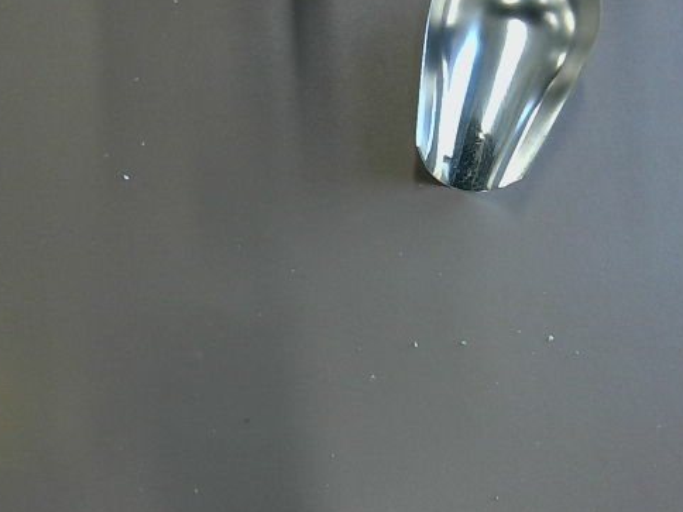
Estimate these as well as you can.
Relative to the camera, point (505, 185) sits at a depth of 404 millimeters.
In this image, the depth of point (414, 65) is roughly 413 millimeters.
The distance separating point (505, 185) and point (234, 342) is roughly 192 millimeters.
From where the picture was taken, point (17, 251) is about 403 millimeters away.
